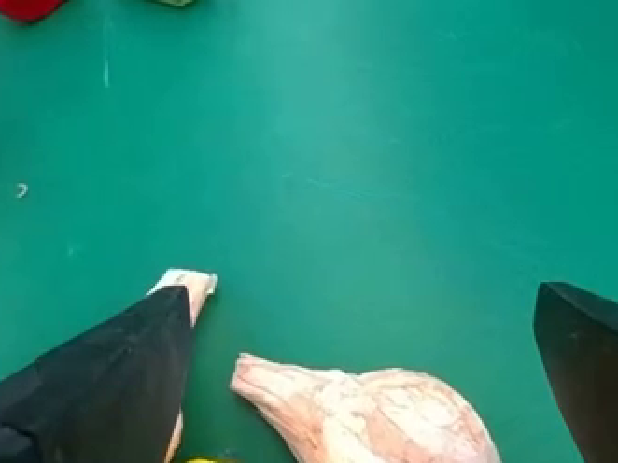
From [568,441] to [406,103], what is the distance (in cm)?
11.7

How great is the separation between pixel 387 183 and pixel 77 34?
12.8cm

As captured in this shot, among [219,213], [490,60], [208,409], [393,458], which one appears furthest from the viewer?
[490,60]

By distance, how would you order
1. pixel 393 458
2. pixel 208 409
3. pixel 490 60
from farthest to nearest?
pixel 490 60
pixel 208 409
pixel 393 458

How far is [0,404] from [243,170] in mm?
144

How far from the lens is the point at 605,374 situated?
0.087 m

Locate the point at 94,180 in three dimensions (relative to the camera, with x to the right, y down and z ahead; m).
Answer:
(-0.072, -0.017, 0.201)

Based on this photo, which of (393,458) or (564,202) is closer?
(393,458)

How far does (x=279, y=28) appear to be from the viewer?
223mm

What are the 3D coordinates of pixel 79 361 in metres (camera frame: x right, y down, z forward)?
(-0.028, 0.016, 0.074)

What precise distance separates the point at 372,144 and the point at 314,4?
6.3 cm

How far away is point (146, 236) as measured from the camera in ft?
0.636

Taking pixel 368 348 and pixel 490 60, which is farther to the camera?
pixel 490 60

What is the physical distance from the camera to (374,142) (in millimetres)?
206

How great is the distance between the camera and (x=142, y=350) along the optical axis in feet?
0.269

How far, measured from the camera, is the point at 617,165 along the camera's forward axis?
20.3 cm

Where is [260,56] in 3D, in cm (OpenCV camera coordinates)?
(-1.8, -6.3, 21.9)

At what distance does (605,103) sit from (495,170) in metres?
0.049

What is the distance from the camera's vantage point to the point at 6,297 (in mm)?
186

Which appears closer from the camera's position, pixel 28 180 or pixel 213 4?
pixel 28 180

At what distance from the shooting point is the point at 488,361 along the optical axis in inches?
7.10

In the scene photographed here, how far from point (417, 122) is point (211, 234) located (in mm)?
80

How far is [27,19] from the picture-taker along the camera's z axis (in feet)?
0.716
